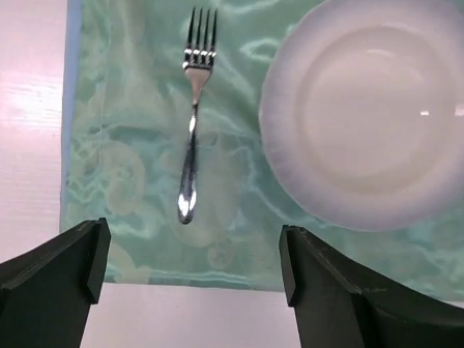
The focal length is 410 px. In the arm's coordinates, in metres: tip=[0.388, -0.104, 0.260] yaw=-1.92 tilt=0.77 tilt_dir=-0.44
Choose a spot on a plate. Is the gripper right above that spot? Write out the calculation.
Plate: at (381, 92)
Where the gripper would land: (180, 175)
Gap right in the image ≈ 0.184 m
Gap up in the image ≈ 0.077 m
Image right, in the arm's axes = (cos(yaw), sin(yaw)) = (cos(-1.92), sin(-1.92)) = (-0.342, -0.940)
Image up, in the arm's axes = (-sin(yaw), cos(yaw)) = (0.940, -0.342)
Move = gap right × image right + gap up × image up = 0.184 × (-0.342, -0.940) + 0.077 × (0.940, -0.342) = (0.009, -0.199) m
New position = tip + move = (0.388, -0.104) + (0.009, -0.199) = (0.397, -0.303) m
Length of the move = √(0.009² + (-0.199)²) = 0.199 m
Lined up (within 0.02 m)? 0.199 ≥ 0.02, so no
